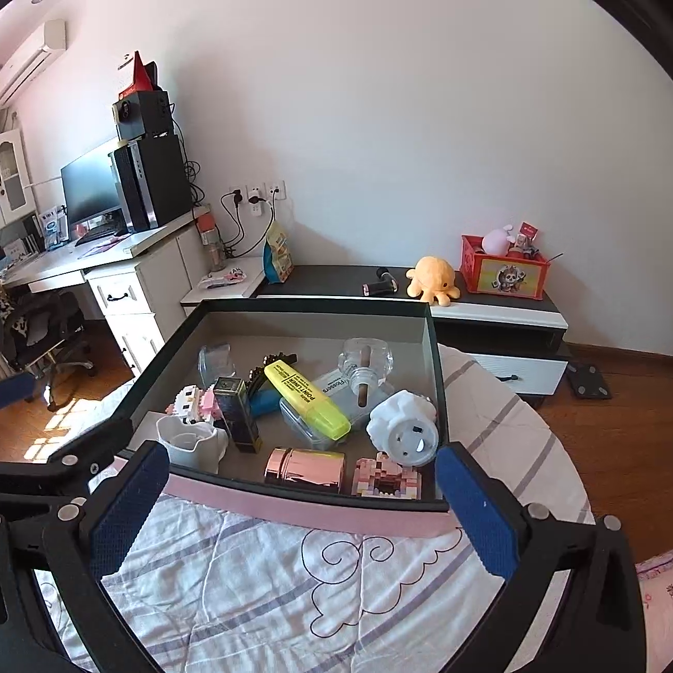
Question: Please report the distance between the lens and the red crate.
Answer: 97.2 centimeters

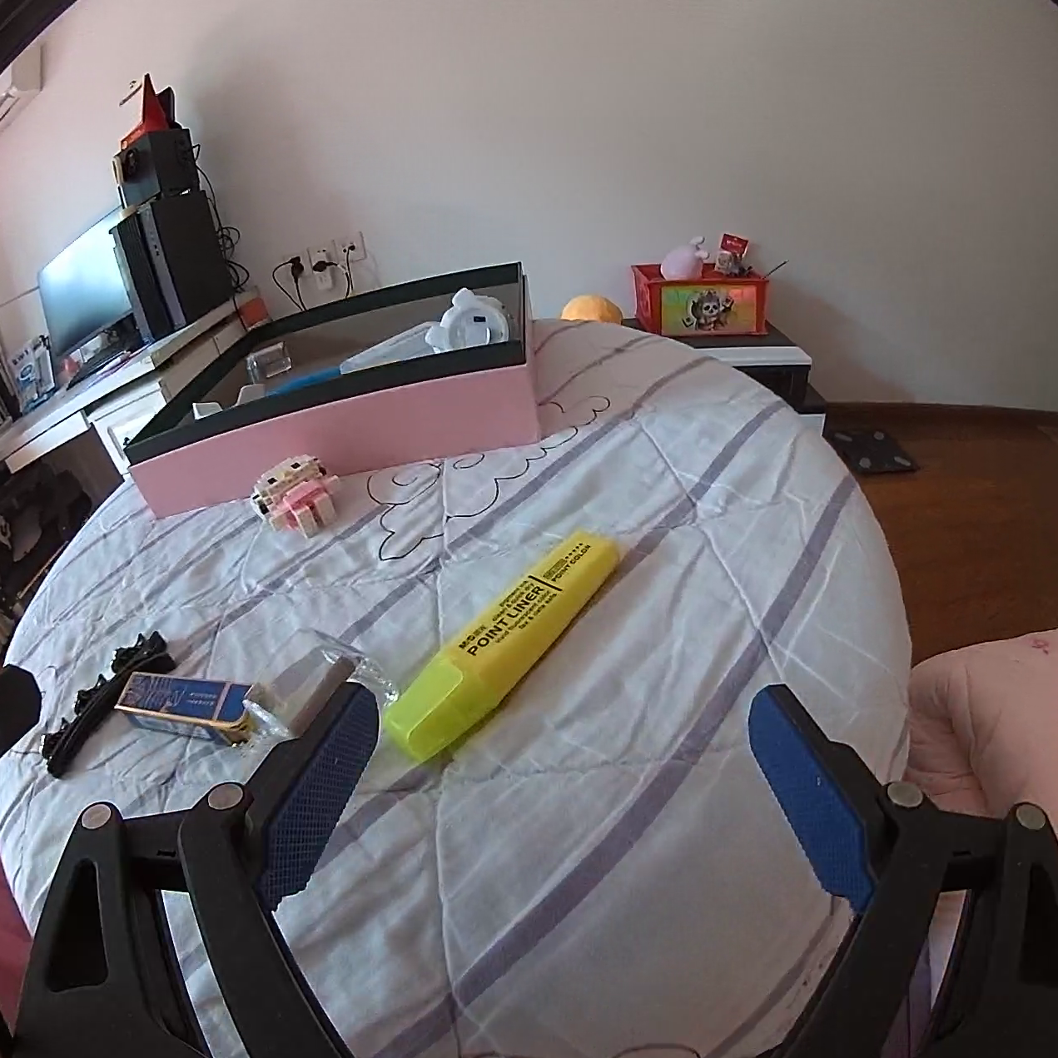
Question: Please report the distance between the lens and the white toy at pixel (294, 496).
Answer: 23.5 centimeters

